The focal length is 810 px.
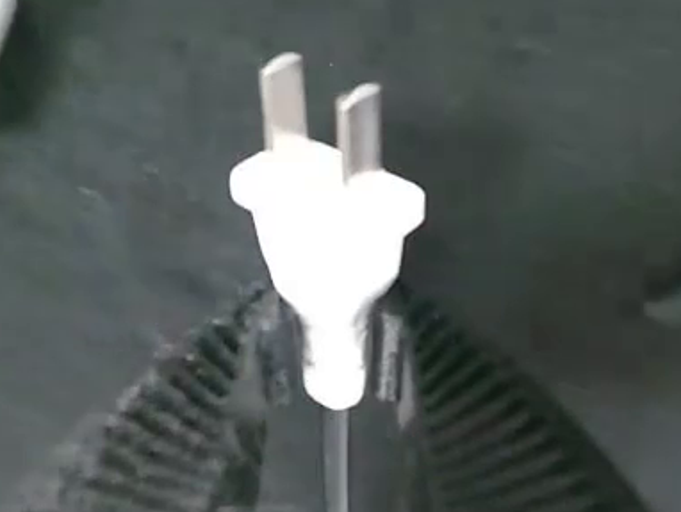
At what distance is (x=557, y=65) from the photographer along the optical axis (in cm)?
11.6

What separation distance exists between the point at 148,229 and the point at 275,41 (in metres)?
0.04

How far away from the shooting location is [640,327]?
135 mm

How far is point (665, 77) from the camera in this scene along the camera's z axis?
116 millimetres

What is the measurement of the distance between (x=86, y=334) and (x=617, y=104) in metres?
0.10

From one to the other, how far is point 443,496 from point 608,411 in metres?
0.07

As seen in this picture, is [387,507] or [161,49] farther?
[387,507]

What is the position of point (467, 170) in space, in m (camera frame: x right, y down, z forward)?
(0.020, -0.013, 0.124)

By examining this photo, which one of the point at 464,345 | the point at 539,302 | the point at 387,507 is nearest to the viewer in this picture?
the point at 464,345

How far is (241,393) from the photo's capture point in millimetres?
103

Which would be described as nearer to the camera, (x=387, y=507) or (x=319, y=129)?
(x=319, y=129)

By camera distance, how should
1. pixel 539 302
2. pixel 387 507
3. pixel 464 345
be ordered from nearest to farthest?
pixel 464 345, pixel 539 302, pixel 387 507

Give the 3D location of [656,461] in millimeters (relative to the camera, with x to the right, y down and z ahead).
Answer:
(57, 37, 148)

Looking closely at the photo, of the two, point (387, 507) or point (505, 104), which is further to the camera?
point (387, 507)

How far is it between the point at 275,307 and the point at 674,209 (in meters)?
0.06

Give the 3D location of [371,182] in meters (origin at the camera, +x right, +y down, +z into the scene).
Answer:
(0.004, -0.010, 0.111)

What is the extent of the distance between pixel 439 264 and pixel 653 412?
0.05 meters

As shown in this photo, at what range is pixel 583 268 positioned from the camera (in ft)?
0.43

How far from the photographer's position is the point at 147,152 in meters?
0.13

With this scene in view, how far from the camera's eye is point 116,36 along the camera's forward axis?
0.12 meters

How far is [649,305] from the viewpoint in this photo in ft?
0.44

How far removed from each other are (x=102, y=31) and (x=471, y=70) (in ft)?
0.18

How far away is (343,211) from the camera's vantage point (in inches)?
4.35
